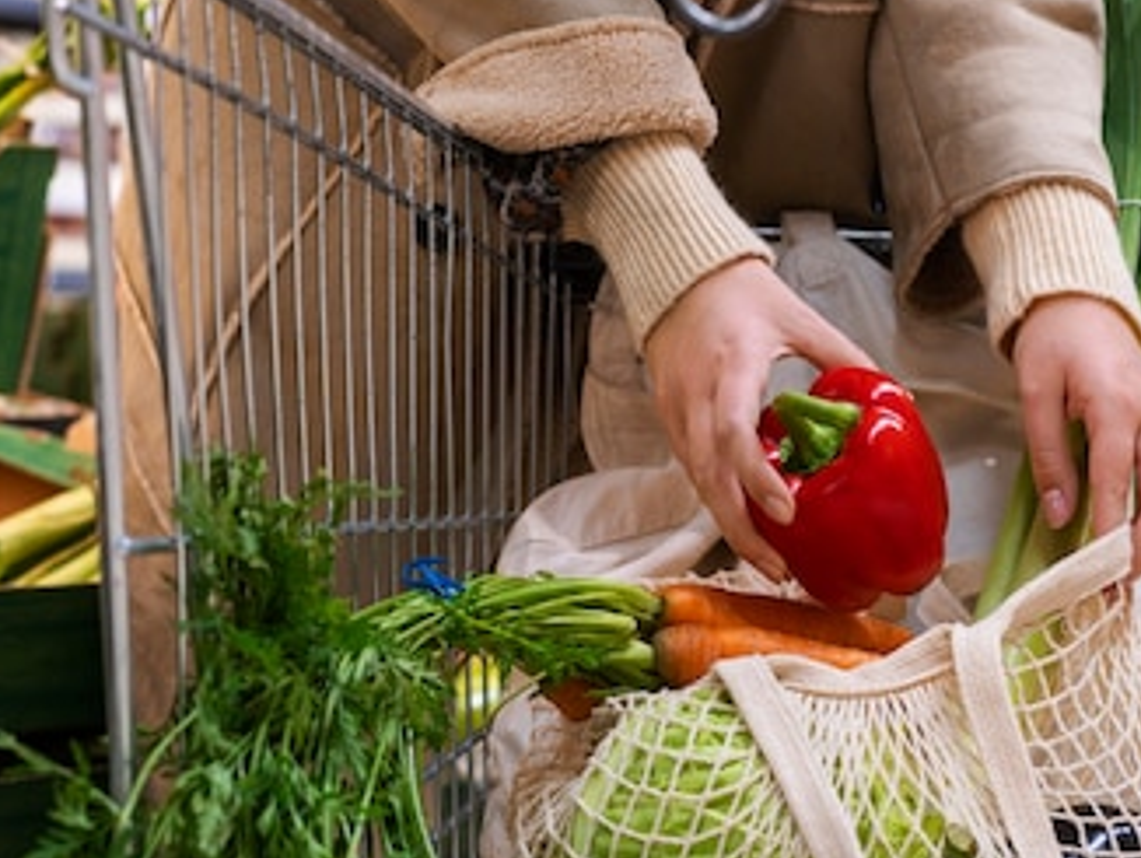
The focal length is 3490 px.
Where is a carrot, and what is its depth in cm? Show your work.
Pixel: (775, 618)
Edge pixels: (659, 593), (908, 639)
Size in pixels = sqrt((908 - 659)**2 + (639 - 593)**2) = 253 px
Real size ~ 10.7 cm
Distance from the camera = focal length * real size / size in pixels = 3490 * 10.7 / 253 = 147.6 cm
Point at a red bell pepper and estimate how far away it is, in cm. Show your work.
Pixel: (855, 488)
Edge pixels: (834, 369), (873, 600)
Size in pixels = sqrt((873 - 834)**2 + (600 - 369)**2) = 234 px
Real size ~ 9.9 cm
Distance from the camera = focal length * real size / size in pixels = 3490 * 9.9 / 234 = 147.7 cm
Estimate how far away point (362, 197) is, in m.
1.625
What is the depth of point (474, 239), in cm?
165.1
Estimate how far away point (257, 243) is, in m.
1.653
